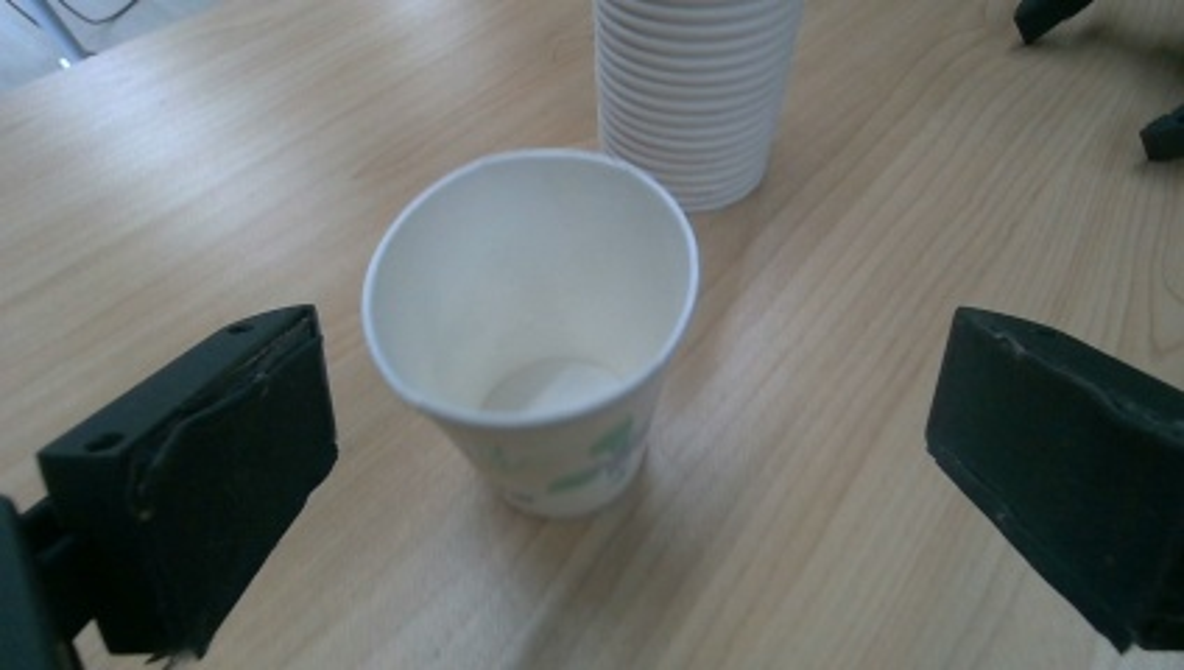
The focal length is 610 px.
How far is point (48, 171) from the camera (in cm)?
28.3
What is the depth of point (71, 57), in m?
1.314
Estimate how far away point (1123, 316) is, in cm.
20.9
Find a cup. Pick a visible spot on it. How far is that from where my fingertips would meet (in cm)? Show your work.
Where the fingertips would meet: at (646, 346), depth ≈ 11.2 cm
Cup: at (693, 57), depth ≈ 19.5 cm
Ahead = object depth - fingertip depth = 19.5 - 11.2 = 8.3 cm
Right of the fingertips ≈ 2.3 cm
Down from the fingertips ≈ -9.2 cm
Distance = sqrt(ahead^2 + right^2 + down^2) = sqrt(8.3^2 + 2.3^2 + (-9.2)^2) = 12.6 cm
